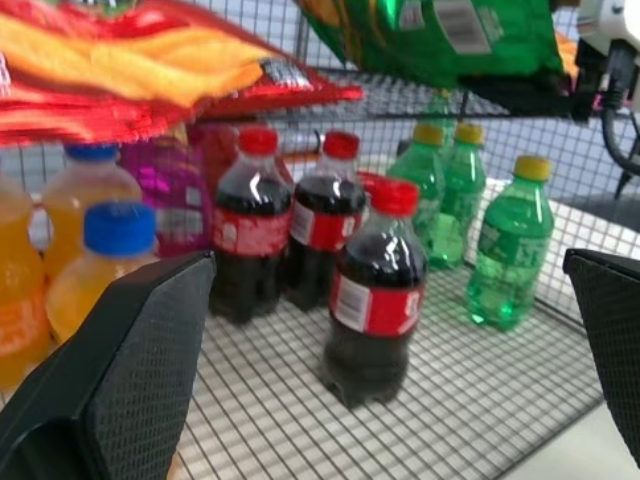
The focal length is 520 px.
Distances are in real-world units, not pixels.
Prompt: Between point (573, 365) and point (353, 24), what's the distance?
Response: 0.321m

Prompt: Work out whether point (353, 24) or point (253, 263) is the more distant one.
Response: point (253, 263)

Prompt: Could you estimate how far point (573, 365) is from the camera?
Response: 0.421m

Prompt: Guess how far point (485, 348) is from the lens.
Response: 0.426m

